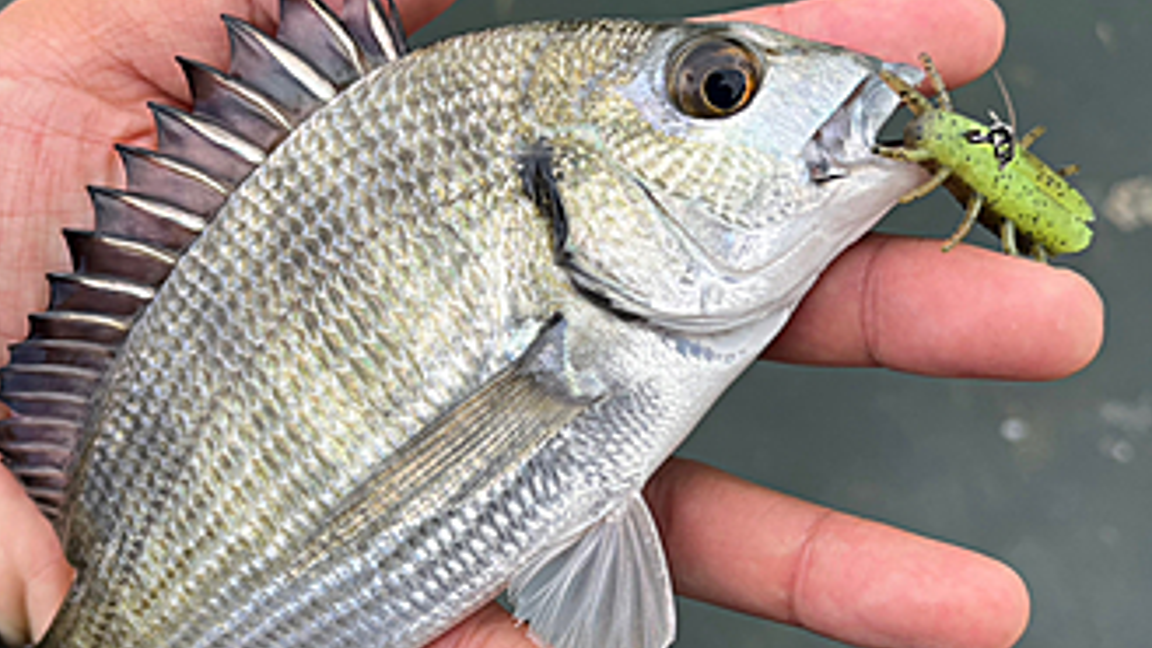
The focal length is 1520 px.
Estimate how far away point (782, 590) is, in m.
0.220
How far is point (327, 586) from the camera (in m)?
0.201
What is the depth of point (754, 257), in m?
0.182
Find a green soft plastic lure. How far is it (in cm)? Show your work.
Position in the image: (992, 176)
Edges: (884, 78), (1083, 250)
Size in the image = sqrt((1083 - 884)**2 + (250 - 78)**2) = 263 px
Real size ~ 3.2 cm
Depth = focal length * real size / size in the image = 1520 * 3.2 / 263 = 18.5 cm
